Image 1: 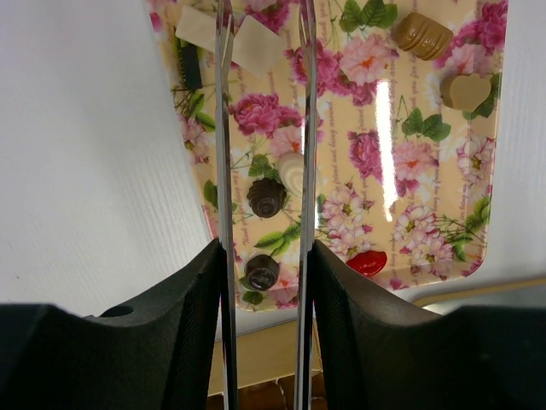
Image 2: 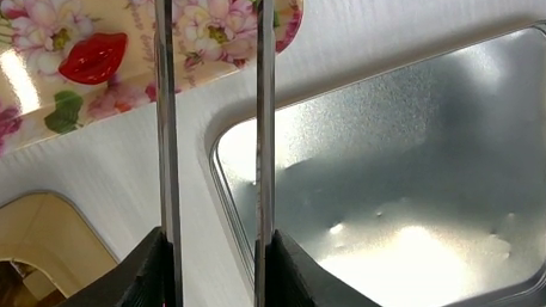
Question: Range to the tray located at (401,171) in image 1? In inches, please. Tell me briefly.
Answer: The tray located at (401,171) in image 1 sits about 10 in away.

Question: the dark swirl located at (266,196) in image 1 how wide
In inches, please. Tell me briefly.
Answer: Around 1 in, I'd say.

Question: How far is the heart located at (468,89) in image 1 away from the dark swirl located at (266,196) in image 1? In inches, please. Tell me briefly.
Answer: approx 6 in

